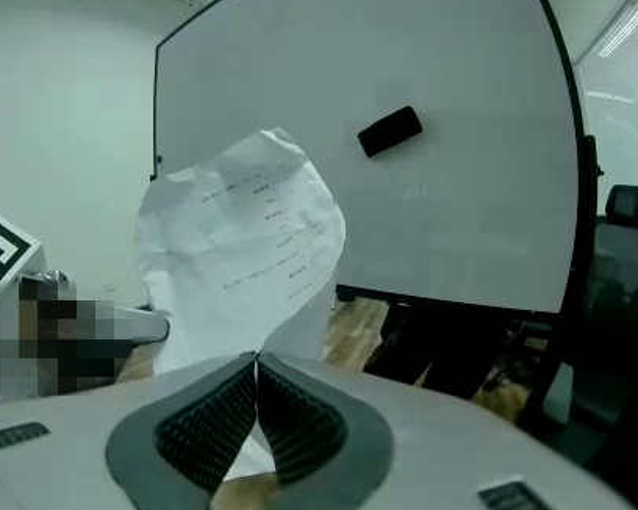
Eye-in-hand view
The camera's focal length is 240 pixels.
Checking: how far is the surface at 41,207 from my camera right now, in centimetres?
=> 99 centimetres
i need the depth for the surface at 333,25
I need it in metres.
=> 0.42 metres
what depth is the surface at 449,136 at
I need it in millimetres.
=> 407 millimetres
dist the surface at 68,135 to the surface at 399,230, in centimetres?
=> 238 centimetres
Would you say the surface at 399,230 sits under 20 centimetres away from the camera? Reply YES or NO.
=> NO
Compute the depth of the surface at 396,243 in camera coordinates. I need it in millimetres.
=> 496 millimetres
